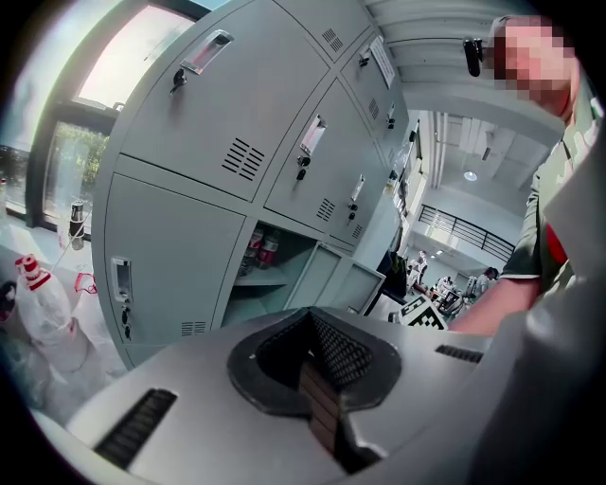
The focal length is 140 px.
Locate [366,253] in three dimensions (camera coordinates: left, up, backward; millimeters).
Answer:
(-372, -78, -816)

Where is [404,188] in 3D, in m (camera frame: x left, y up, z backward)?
(-2.795, 1.466, -3.403)

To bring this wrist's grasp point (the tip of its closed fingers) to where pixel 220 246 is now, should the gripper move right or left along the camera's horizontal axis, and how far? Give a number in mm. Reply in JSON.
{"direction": "left", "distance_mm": 190}

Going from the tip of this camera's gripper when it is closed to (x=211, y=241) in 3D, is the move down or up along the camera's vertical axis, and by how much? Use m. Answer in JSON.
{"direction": "up", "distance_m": 0.052}

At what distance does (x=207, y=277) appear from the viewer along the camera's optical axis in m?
0.287

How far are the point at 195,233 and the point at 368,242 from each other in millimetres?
777

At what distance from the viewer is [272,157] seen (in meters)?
0.276

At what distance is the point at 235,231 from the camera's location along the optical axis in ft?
0.961

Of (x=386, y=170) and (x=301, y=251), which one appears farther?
(x=386, y=170)

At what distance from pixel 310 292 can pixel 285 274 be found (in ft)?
0.440

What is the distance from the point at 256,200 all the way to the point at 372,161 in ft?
1.698

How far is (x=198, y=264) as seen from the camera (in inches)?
10.33

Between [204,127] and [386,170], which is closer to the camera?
[204,127]

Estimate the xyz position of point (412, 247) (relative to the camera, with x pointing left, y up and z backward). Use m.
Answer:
(-4.780, -0.327, -5.496)

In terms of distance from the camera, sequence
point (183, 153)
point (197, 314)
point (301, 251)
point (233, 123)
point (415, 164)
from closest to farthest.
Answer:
point (183, 153)
point (233, 123)
point (197, 314)
point (301, 251)
point (415, 164)

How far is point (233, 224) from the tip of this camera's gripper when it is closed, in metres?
0.251

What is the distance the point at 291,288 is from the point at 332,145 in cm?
52.2

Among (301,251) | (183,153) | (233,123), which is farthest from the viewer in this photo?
(301,251)

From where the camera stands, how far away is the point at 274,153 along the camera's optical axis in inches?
10.81

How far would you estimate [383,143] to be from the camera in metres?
0.533

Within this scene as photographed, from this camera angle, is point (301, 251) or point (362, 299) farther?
point (301, 251)

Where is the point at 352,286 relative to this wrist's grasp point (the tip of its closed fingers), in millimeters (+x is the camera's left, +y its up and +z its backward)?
(-156, -105, -353)

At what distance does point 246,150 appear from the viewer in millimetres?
236

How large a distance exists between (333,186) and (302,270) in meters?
0.318

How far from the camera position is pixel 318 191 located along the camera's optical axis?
15.93 inches

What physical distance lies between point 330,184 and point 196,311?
1.714ft

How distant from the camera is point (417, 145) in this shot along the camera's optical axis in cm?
337.7
